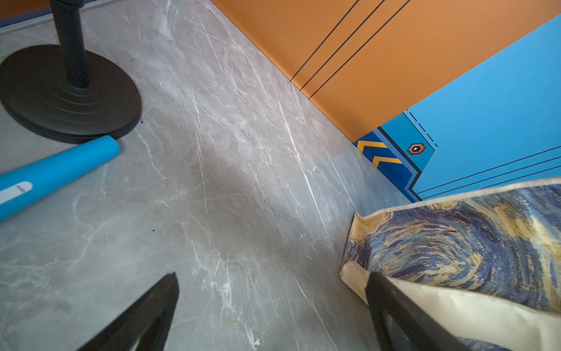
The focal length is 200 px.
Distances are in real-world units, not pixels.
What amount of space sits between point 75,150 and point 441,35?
63.1cm

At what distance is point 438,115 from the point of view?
0.517m

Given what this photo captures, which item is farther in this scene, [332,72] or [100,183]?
[332,72]

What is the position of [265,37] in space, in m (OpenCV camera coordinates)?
(-0.023, -0.323, 0.501)

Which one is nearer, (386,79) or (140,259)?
(140,259)

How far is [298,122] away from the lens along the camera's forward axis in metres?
0.472

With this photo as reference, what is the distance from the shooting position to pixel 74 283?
6.64 inches

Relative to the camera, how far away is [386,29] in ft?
1.399

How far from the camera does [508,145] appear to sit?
20.53 inches

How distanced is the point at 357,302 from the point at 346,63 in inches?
19.56

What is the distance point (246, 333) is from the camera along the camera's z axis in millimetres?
232

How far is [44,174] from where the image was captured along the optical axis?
0.548 feet

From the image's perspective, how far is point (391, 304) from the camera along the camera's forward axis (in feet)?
0.264

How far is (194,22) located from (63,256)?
412mm

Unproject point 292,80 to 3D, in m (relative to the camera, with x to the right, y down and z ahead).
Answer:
(0.050, -0.246, 0.562)

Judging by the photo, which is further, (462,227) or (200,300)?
(462,227)

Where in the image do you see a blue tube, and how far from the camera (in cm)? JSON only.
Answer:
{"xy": [57, 173], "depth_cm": 17.4}

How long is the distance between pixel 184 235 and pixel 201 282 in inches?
2.12
